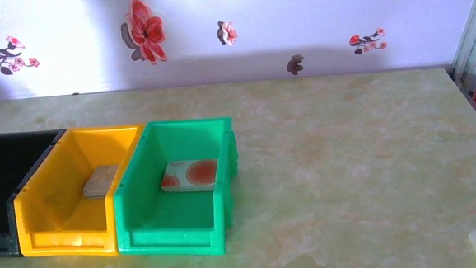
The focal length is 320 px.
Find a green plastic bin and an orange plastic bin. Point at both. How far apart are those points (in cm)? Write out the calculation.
Green plastic bin: pixel (159, 222), depth: about 41.6 cm
Orange plastic bin: pixel (60, 222), depth: about 41.9 cm
Offset in the image plane: about 13.2 cm
Depth offset = 41.9 - 41.6 = 0.3 cm
Straight-line distance = sqrt(offset in the image plane^2 + depth offset^2) = sqrt(13.2^2 + 0.3^2) = 13.2 cm
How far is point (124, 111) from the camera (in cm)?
63.0
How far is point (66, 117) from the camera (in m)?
0.641
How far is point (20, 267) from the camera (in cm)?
39.7
